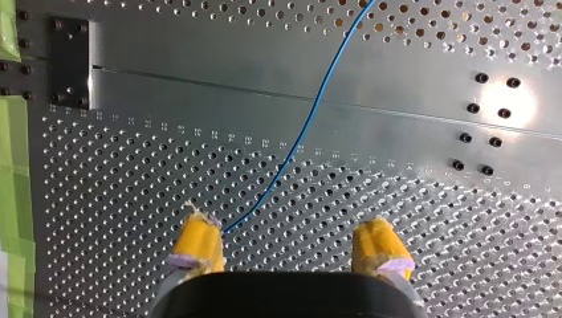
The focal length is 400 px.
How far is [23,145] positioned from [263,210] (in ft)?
1.013

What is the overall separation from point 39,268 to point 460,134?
556 mm

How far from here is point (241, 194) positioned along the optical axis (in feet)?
1.547

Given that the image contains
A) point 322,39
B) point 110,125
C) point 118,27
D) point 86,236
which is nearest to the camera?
point 322,39

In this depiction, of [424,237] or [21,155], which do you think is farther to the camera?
[21,155]

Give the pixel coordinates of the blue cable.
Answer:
(312,113)

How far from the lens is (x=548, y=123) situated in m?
0.397

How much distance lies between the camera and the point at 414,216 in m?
0.444

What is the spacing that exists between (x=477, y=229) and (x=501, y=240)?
1.10 inches

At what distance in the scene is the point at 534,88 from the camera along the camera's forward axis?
39.0 centimetres

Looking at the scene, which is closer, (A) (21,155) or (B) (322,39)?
(B) (322,39)

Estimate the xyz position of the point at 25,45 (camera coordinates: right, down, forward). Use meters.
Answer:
(-0.294, -0.143, 0.458)

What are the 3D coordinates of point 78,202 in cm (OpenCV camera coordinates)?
(-25.7, 4.0, 50.6)

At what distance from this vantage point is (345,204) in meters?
0.452

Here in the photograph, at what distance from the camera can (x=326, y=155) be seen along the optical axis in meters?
0.440

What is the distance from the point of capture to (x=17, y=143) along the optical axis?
495 millimetres

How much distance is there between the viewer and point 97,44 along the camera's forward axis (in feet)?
1.467
